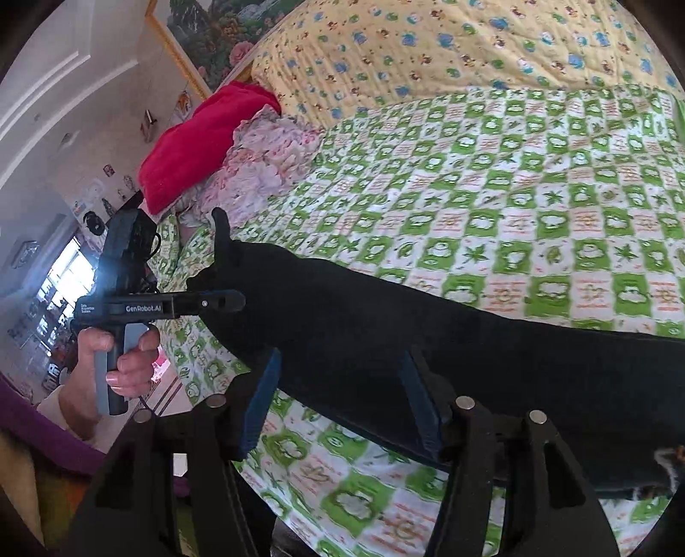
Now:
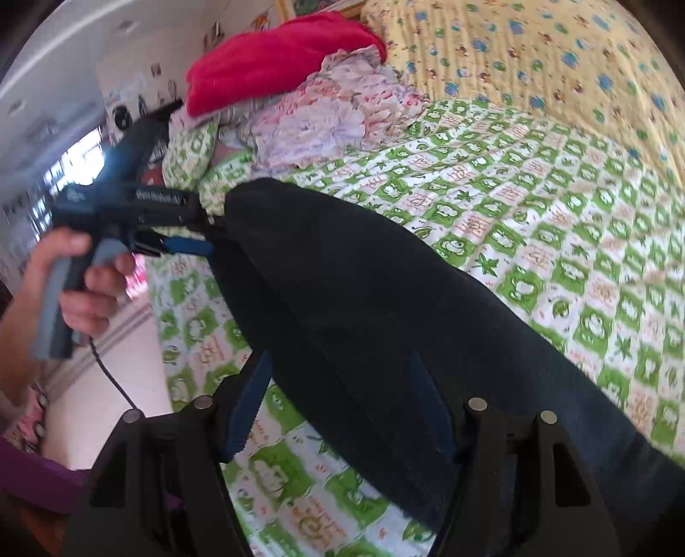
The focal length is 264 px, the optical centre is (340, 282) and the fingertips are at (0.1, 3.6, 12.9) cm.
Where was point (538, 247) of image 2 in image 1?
[392, 215]
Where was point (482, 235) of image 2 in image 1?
[351, 226]
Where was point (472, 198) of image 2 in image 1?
[349, 202]
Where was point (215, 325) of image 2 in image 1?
[224, 368]
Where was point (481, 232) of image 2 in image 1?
[350, 225]
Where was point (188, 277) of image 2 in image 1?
[195, 344]
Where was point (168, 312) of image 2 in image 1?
[188, 371]
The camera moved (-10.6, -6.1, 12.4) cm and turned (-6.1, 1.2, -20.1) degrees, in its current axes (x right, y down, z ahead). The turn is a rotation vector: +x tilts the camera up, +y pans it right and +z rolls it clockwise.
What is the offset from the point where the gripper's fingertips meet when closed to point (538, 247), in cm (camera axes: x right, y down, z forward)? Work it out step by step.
Same point in image 1: (392, 215)
Lens distortion: too large to triangulate
Depth by eye ≈ 21.3 cm
Right of the camera ≈ 20.4 cm
Down from the camera ≈ -3.6 cm
Offset = (right, down, depth) - fingertips = (20.4, -3.6, 21.3) - (0.1, 3.6, 12.9) = (20.3, -7.2, 8.4) cm
Is that point where the fingertips would close? no
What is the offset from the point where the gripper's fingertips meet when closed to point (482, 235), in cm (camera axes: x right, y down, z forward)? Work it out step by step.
Same point in image 1: (351, 226)
Lens distortion: too large to triangulate
Depth by eye ≈ 24.2 cm
Right of the camera ≈ 14.7 cm
Down from the camera ≈ -4.8 cm
Offset = (right, down, depth) - fingertips = (14.7, -4.8, 24.2) - (0.1, 3.6, 12.9) = (14.6, -8.4, 11.3) cm
Is that point where the fingertips would close? no
